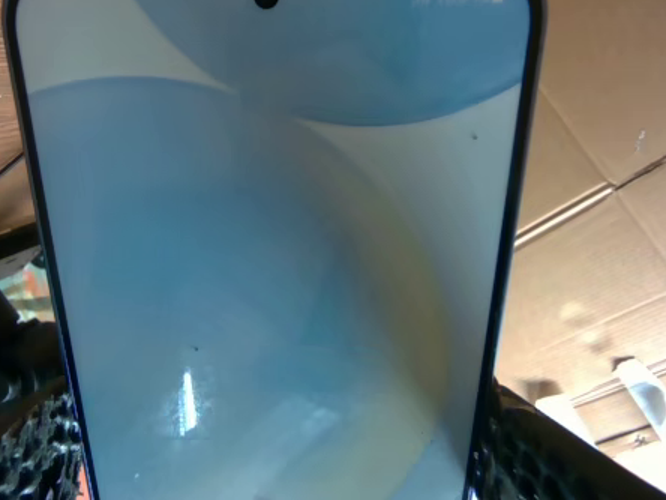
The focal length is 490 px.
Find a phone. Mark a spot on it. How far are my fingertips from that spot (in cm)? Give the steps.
Where the fingertips would meet: pixel (283, 403), depth ≈ 9.5 cm
Phone: pixel (275, 107), depth ≈ 7.1 cm
Ahead = object depth − fingertip depth = 7.1 − 9.5 = -2.4 cm
Right of the fingertips ≈ -0.1 cm
Down from the fingertips ≈ -5.2 cm
Straight-line distance = √(ahead² + right² + down²) = √((-2.4)² + (-0.1)² + (-5.2)²) = 5.7 cm
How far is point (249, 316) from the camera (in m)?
0.081
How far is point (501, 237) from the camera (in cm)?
7.5
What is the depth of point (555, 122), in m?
0.748
